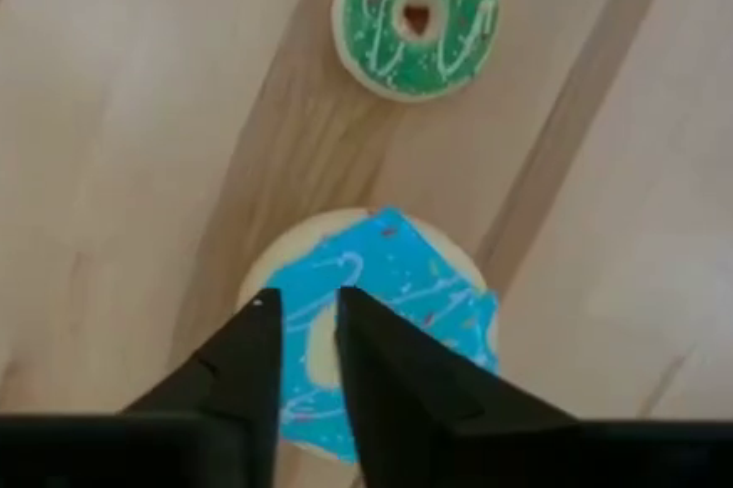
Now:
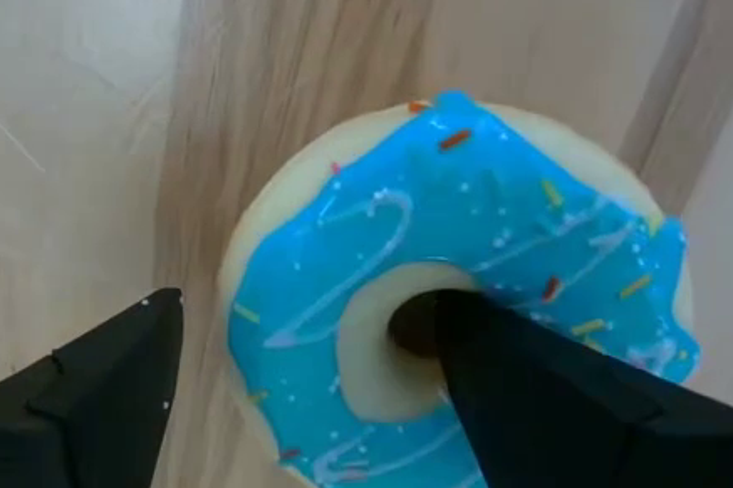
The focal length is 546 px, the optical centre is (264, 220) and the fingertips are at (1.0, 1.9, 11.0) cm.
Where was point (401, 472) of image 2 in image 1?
[330, 419]
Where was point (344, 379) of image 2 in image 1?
[307, 357]
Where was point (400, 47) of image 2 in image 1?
[364, 174]
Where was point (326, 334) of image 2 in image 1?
[303, 327]
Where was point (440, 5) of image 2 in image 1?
[388, 157]
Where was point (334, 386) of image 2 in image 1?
[302, 359]
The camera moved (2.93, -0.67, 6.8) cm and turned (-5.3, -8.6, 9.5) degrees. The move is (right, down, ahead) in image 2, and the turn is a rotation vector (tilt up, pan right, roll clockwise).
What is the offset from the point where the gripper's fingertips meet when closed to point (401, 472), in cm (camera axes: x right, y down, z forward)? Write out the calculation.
Same point in image 1: (330, 419)
Lens distortion: small
Without the rotation = (330, 419) rotated by (5.3, 8.6, -9.5) degrees = (440, 349)
Disparity in y = 349 - 472 = -123 px
Pixels from centre = 349 - 220 = 129 px
Depth = (focal length * move down - pixels from centre * move ahead) / disparity = (546 * (-0.67) - 129 * 6.8) / (-123) = (-365.82 - 877.2) / (-123) = -1243.02 / (-123) = 10.1 cm
Right of the camera = (x - centre x) * depth / focal length = (401 - 264) * 10.1 / 546 = 2.5 cm
Down from the camera = (y - centre y) * depth / focal length = (472 - 220) * 10.1 / 546 = 4.7 cm
Offset = (right, down, depth) - fingertips = (2.5, 4.7, 10.1) - (1.0, 1.9, 11.0) = (1.5, 2.8, -0.9) cm
If I closed now, would that point be between the fingertips? no
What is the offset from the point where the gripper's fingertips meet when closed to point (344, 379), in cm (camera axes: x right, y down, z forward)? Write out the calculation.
Same point in image 1: (307, 357)
Lens distortion: small
Without the rotation = (307, 357) rotated by (5.3, 8.6, -9.5) degrees = (407, 292)
Disparity in y = 292 - 379 = -87 px
Pixels from centre = 292 - 220 = 72 px
Depth = (focal length * move down - pixels from centre * move ahead) / disparity = (546 * (-0.67) - 72 * 6.8) / (-87) = (-365.82 - 489.6) / (-87) = -855.42 / (-87) = 9.8 cm
Right of the camera = (x - centre x) * depth / focal length = (344 - 264) * 9.8 / 546 = 1.4 cm
Down from the camera = (y - centre y) * depth / focal length = (379 - 220) * 9.8 / 546 = 2.9 cm
Offset = (right, down, depth) - fingertips = (1.4, 2.9, 9.8) - (1.0, 1.9, 11.0) = (0.4, 1.0, -1.2) cm
If I closed now, would that point be between the fingertips? yes
